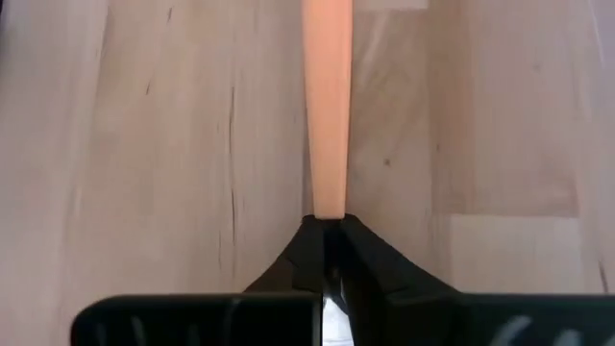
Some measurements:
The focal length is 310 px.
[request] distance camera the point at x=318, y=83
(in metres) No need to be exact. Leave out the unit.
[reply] 0.09
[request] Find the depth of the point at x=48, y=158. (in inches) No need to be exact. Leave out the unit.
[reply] 4
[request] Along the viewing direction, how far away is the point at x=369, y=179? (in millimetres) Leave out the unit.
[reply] 94
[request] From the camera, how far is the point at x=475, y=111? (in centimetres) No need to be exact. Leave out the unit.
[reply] 9
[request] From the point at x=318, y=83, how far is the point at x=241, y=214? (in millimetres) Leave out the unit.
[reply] 46
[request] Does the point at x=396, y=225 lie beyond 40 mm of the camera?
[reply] yep
